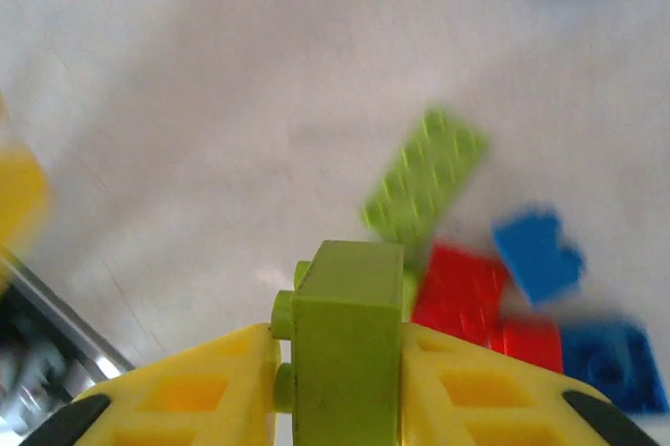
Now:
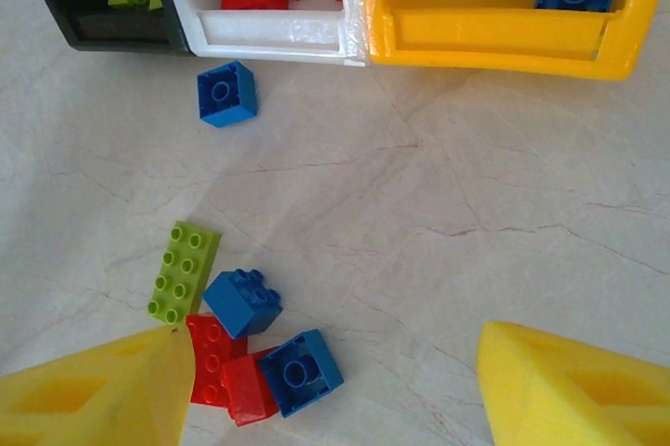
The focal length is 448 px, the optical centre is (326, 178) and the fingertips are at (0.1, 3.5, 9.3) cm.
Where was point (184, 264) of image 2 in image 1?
[437, 173]
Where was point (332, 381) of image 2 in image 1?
[663, 403]
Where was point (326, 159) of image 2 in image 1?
out of view
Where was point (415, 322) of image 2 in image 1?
out of view
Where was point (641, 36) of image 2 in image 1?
out of view
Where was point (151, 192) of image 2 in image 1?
[383, 49]
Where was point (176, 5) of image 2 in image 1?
out of view
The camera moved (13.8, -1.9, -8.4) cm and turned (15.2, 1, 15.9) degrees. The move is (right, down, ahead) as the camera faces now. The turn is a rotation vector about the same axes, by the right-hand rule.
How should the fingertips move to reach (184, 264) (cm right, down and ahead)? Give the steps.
Match in image 1: (437, 173)
Lens distortion: small
Corrected for the turn = (437, 173) rotated by (-15.2, -1, -15.9) degrees = (442, 262)
Parallax in x = 442 - 184 = 258 px
Pixels from centre = 442 - 326 = 116 px
Depth = (focal length × move right - pixels from centre × move ahead) / parallax = (448 × 13.8 - 116 × (-8.4)) / 258 = (6182.4 - (-974.4)) / 258 = 7156.8 / 258 = 27.7 cm
Right of the camera = (x - centre x) × depth / focal length = (184 - 326) × 27.7 / 448 = -8.8 cm
Down from the camera = (y - centre y) × depth / focal length = (264 - 178) × 27.7 / 448 = 5.3 cm
From the fingertips = (right, down, depth) - fingertips = (-8.8, 5.3, 27.7) - (0.1, 3.5, 9.3) = (-8.9, 1.8, 18.4) cm
Between the fingers? no
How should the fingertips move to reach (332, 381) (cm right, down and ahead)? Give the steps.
Match in image 1: (663, 403)
Lens distortion: small
Corrected for the turn = (663, 403) rotated by (-15.2, -1, -15.9) degrees = (776, 446)
Parallax in x = 776 - 332 = 444 px
Pixels from centre = 776 - 326 = 450 px
Depth = (focal length × move right - pixels from centre × move ahead) / parallax = (448 × 13.8 - 450 × (-8.4)) / 444 = (6182.4 - (-3780)) / 444 = 9962.4 / 444 = 22.4 cm
Right of the camera ≈ 0.3 cm
Down from the camera ≈ 10.3 cm
From the fingertips = (right, down, depth) - fingertips = (0.3, 10.3, 22.4) - (0.1, 3.5, 9.3) = (0.2, 6.8, 13.1) cm
Between the fingers? no
